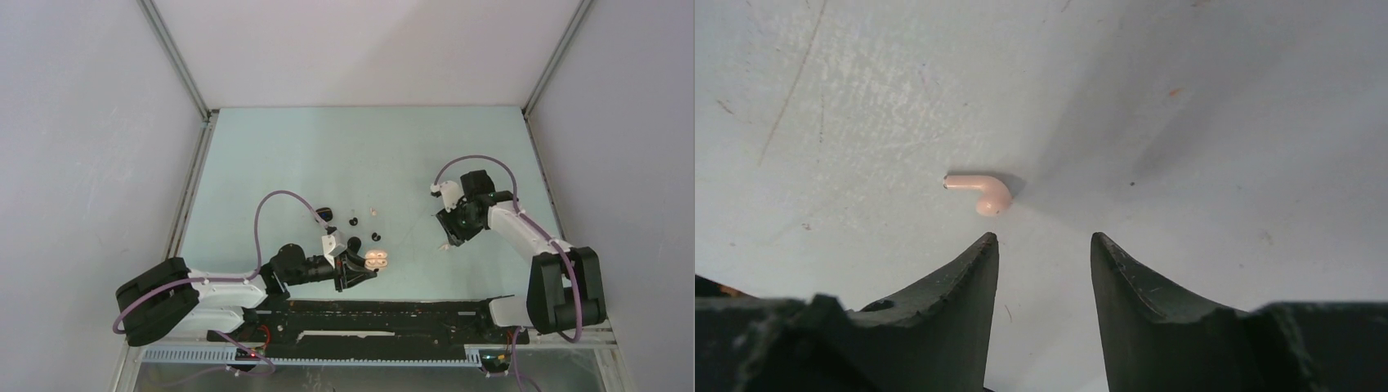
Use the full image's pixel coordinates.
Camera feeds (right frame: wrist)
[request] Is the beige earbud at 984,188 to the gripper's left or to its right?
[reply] left
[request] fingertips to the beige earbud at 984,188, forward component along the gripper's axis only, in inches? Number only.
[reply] 1.0
